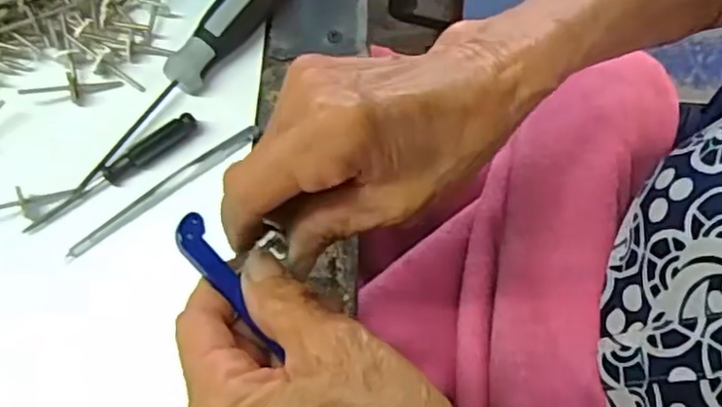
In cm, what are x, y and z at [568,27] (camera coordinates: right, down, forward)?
(7.9, -6.7, 25.4)

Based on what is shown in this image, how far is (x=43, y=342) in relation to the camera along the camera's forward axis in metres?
0.302

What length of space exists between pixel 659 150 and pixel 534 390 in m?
0.172

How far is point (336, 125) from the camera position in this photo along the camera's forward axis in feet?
0.666

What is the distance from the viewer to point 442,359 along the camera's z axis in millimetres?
354

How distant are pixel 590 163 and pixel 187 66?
0.212 metres

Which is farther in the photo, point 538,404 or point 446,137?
point 538,404

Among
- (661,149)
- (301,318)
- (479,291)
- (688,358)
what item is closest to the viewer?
(301,318)

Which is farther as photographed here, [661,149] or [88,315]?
[661,149]

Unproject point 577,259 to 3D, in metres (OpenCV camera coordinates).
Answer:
(0.105, 0.027, 0.323)

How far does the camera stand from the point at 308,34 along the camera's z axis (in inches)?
13.96

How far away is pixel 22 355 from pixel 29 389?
0.017m

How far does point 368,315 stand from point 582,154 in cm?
14.2

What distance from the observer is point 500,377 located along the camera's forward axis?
1.028ft

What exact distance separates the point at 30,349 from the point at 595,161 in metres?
0.290

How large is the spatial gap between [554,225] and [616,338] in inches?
2.65

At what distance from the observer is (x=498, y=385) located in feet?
1.024

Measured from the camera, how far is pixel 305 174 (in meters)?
0.213

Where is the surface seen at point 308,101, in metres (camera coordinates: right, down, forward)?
(-0.017, -0.032, 0.213)

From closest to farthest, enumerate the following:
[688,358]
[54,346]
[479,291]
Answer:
[688,358]
[54,346]
[479,291]

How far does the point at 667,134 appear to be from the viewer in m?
0.389

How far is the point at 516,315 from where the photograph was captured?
319 mm

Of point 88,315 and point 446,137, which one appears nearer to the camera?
point 446,137
